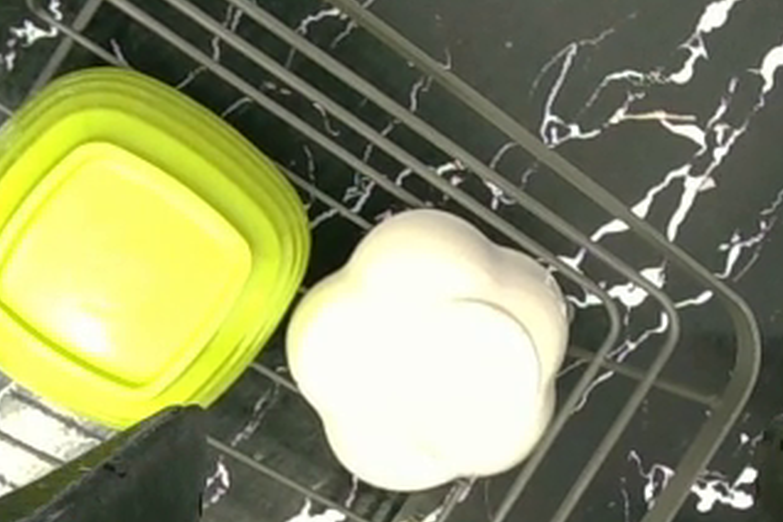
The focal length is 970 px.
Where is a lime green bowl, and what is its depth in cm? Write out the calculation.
Location: (116, 254)
Endpoints: (22, 382), (218, 120)
Apparent size = √((218 - 22)² + (382 - 120)²) = 327 px
Actual size ≈ 9.5 cm
Distance from the camera = focal length · actual size / apparent size = 970 · 9.5 / 327 = 28.2 cm
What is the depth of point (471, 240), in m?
0.320
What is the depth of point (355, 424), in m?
0.318
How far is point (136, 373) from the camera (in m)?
0.271
